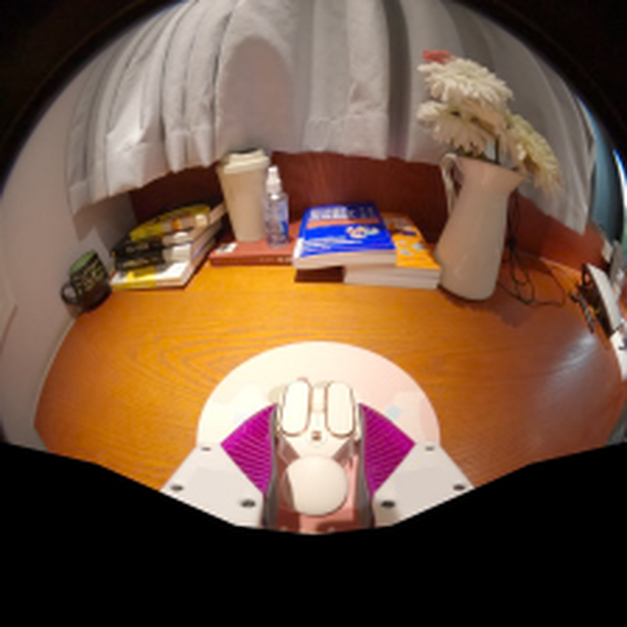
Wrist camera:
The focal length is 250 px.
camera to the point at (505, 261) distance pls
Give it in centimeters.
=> 43.0 centimeters.
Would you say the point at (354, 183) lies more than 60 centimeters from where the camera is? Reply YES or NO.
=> NO.
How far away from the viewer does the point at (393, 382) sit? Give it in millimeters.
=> 237 millimeters.
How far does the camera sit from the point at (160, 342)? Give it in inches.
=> 11.2 inches.
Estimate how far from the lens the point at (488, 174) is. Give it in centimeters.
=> 21.4 centimeters.
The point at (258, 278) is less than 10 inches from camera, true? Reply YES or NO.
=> NO.
